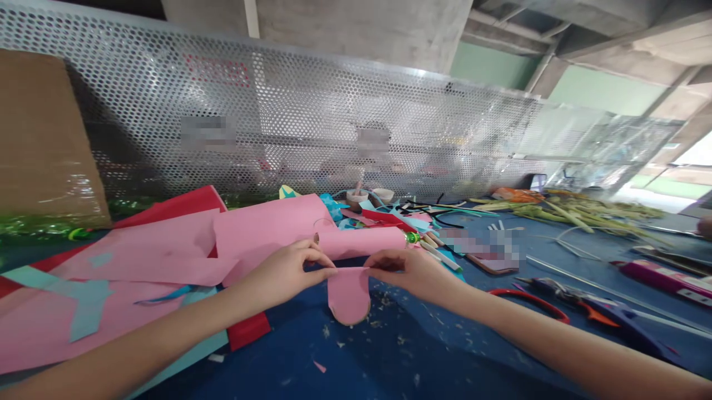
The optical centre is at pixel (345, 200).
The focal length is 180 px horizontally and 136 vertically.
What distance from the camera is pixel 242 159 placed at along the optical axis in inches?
25.17

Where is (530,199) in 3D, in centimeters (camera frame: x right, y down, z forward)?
(79.2, -0.4, 75.2)

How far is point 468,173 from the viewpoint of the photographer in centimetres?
70.8

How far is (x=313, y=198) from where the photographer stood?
0.469m

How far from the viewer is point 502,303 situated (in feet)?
0.570

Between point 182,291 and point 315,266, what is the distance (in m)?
0.180

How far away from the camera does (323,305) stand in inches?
9.41

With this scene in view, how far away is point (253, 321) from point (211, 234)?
0.230 metres

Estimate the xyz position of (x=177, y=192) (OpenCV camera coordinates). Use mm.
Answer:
(-585, -37, 608)

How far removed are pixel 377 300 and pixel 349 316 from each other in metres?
0.051

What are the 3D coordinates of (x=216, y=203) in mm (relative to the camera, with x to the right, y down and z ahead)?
(-300, 10, 407)

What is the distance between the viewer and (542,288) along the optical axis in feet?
0.938

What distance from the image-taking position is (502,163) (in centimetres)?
69.5

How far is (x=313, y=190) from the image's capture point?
2.107 ft

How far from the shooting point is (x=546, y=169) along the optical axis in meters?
0.888

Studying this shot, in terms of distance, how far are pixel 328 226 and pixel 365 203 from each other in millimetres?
166
